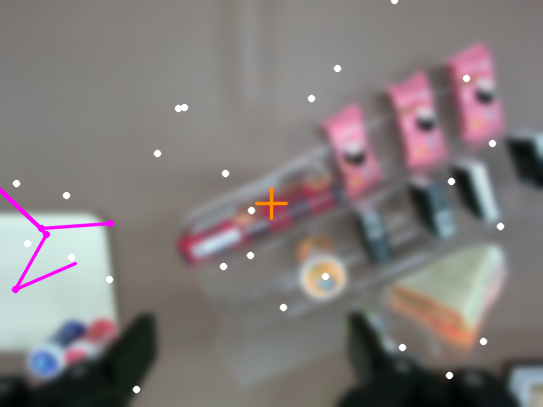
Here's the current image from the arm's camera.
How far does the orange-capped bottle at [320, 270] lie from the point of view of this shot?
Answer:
0.398m
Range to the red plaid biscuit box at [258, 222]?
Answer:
0.448m
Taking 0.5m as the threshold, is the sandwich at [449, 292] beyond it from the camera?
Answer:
no
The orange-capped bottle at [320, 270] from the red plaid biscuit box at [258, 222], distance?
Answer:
0.107m
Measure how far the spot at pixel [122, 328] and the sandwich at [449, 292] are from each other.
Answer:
0.558m
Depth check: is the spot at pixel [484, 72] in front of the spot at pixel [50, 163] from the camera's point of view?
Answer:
yes
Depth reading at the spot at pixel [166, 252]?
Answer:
0.578m
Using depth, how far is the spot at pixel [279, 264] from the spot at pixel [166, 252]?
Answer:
0.201m
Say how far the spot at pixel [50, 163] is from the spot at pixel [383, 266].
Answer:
0.556m
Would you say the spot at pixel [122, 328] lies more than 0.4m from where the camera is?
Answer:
yes
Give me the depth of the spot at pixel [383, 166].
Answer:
0.540m
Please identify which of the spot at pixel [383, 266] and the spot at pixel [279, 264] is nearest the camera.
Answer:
the spot at pixel [383, 266]
